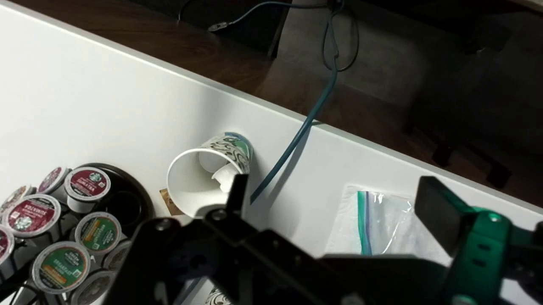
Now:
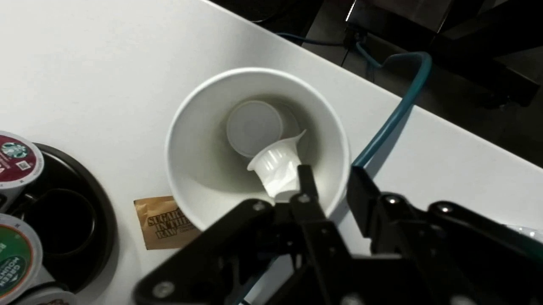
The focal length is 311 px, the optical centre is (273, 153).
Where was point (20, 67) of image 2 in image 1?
[82, 121]
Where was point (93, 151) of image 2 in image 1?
[132, 164]
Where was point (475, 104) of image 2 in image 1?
[456, 52]
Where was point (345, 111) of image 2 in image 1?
[271, 133]
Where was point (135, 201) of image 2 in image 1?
[160, 191]
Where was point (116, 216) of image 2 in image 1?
[151, 199]
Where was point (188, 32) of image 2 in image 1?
[173, 94]
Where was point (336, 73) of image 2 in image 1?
[263, 111]
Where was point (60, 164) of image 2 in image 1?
[116, 176]
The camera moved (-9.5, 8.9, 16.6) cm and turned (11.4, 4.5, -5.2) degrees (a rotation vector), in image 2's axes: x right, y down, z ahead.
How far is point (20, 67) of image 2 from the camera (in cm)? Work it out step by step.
Match in image 1: (82, 121)
Lens distortion: small
Corrected for the turn = (82, 121) rotated by (-11.4, -4.5, 5.2) degrees = (49, 164)
Parallax in y = 164 - 67 = 97 px
Pixels from centre = 164 - 153 = 11 px
Depth = (focal length × move down - pixels from centre × move ahead) / parallax = (311 × 8.9 - 11 × 16.6) / 97 = (2767.9 - 182.6) / 97 = 2585.3 / 97 = 26.7 cm
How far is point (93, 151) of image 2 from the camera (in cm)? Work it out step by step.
Match in image 1: (132, 164)
Lens distortion: small
Corrected for the turn = (132, 164) rotated by (-11.4, -4.5, 5.2) degrees = (94, 214)
Parallax in y = 214 - 151 = 63 px
Pixels from centre = 214 - 153 = 61 px
Depth = (focal length × move down - pixels from centre × move ahead) / parallax = (311 × 8.9 - 61 × 16.6) / 63 = (2767.9 - 1012.6) / 63 = 1755.3 / 63 = 27.9 cm
